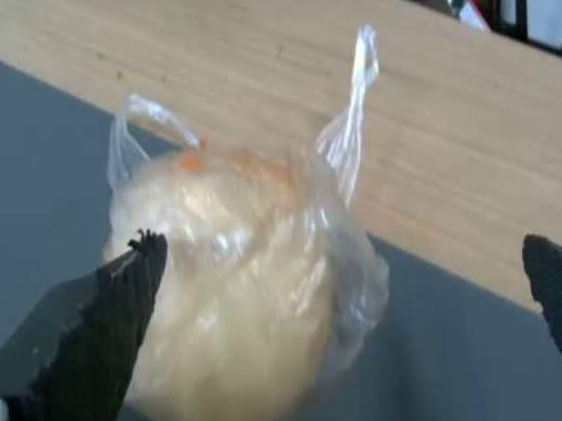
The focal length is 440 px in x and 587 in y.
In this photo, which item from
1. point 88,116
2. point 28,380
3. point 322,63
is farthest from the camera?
point 322,63

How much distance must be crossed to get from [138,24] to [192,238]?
0.216 metres

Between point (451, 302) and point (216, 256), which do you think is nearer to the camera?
point (216, 256)

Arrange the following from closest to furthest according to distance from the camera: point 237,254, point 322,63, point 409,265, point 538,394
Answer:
point 237,254
point 538,394
point 409,265
point 322,63

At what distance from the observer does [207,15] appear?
1.068 feet

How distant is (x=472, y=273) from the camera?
0.629ft

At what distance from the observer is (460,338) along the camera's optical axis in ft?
0.554

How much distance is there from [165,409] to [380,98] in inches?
8.10

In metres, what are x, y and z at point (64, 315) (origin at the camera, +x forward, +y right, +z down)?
(0.087, -0.041, 0.015)

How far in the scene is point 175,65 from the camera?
279mm

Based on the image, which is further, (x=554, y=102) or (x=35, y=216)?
(x=554, y=102)

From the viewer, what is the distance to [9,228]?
186 millimetres

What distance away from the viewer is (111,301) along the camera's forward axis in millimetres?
96

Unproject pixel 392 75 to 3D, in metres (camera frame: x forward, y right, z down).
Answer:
(0.298, 0.075, -0.068)

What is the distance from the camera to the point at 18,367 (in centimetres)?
7.6

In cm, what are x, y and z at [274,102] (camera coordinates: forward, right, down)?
(26.3, -0.3, -4.7)

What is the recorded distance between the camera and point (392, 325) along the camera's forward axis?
0.558ft

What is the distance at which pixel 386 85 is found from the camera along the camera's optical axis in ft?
0.947

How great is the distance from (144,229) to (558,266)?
0.370 feet

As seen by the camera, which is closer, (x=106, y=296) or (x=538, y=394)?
(x=106, y=296)

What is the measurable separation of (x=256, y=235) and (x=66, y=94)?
0.170 m

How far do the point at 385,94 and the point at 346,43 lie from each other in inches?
2.12

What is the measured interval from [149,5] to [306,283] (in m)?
0.256
